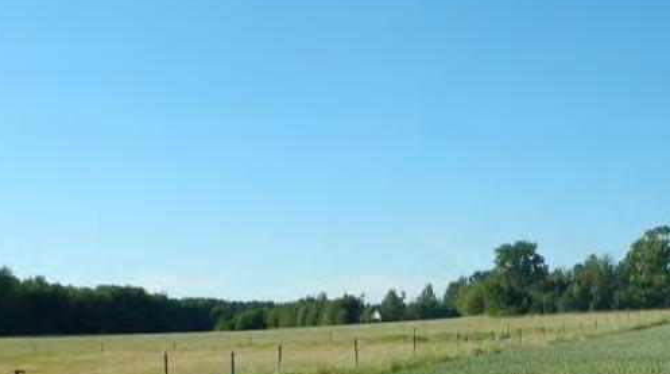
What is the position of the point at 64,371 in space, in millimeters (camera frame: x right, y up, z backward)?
(-14189, -9863, -51045)

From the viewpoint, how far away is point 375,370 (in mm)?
29828

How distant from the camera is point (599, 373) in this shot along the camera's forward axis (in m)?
18.6

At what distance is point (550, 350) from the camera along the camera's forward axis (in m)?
35.0

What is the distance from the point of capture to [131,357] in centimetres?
6293

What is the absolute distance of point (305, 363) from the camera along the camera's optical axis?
39.9 m

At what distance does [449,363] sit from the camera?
29.0 m

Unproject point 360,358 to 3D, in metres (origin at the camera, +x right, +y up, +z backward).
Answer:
(1.24, -7.94, -42.38)

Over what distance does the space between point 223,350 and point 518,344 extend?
26014mm

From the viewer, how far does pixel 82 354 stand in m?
75.3

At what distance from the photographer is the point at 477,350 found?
42.4 m

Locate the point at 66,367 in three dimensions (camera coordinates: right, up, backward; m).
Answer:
(-15.37, -10.56, -55.82)

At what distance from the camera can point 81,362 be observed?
61.4 meters
